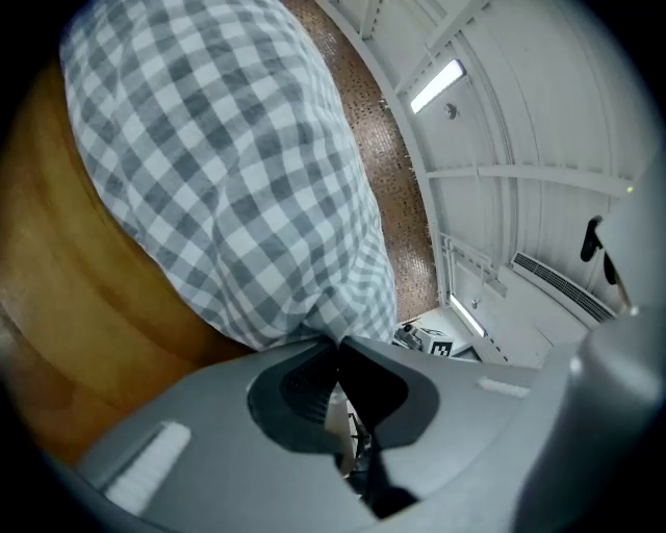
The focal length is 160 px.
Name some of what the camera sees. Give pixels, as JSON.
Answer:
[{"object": "pillowcase", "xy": [240, 176]}]

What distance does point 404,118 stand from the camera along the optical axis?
6.116 ft
